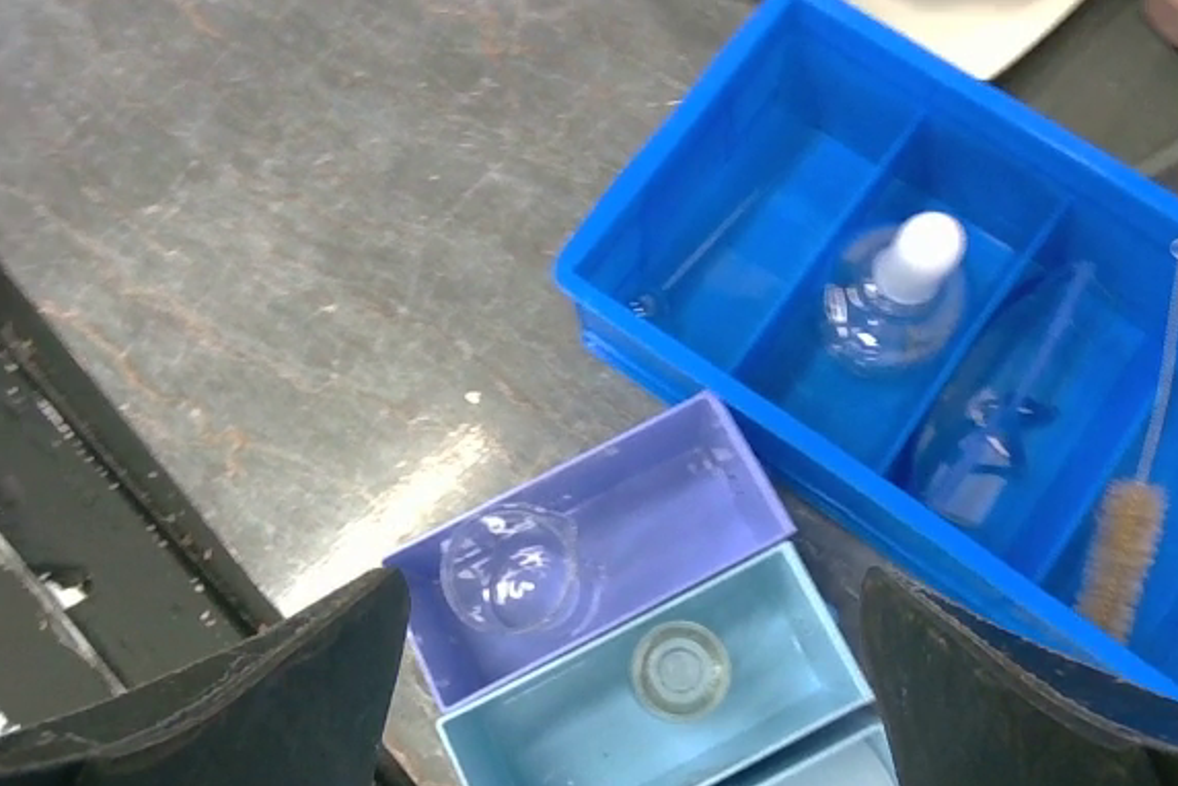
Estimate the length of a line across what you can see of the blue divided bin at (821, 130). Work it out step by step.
Actual size ≈ 20.4 cm
Edge pixels: (876, 542), (1106, 157)
Size in pixels = √((1106 - 876)² + (542 - 157)²) = 448 px
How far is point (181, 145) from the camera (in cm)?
47.2
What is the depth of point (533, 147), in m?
0.466
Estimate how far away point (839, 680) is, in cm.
35.1
